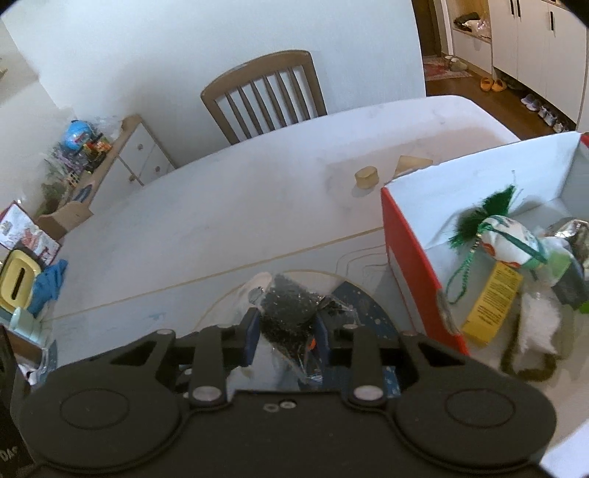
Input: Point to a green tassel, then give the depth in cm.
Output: (504, 235), 17 cm
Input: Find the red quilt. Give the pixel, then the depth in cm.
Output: I'd need a view that shows the red quilt, and this one doesn't.
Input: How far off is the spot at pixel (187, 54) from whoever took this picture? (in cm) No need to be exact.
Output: Along the camera's viewing axis, the spot at pixel (187, 54) is 81 cm out.
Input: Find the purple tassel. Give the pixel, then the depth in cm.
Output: I'd need a view that shows the purple tassel, and this one doesn't.
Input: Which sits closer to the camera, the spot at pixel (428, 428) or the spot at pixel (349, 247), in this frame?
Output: Between the spot at pixel (428, 428) and the spot at pixel (349, 247), the one that comes first in depth is the spot at pixel (428, 428).
